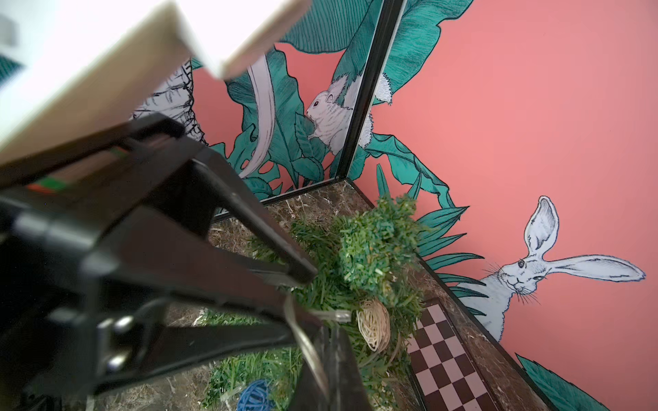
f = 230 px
Is the point at (278, 271) further back in the scene than the point at (581, 105)?
Answer: no
What's the camera's distance to the point at (513, 327) (mm)? Roughly is fine.
Answer: 522
How far does the camera sit from the point at (317, 67) (mm)? Roughly is fine.
Answer: 520
camera to the point at (178, 397) distance pls
(in mm) Roughly is fine.
Answer: 357
Does the point at (252, 341) lie farther from the camera than the point at (473, 385)?
Answer: no
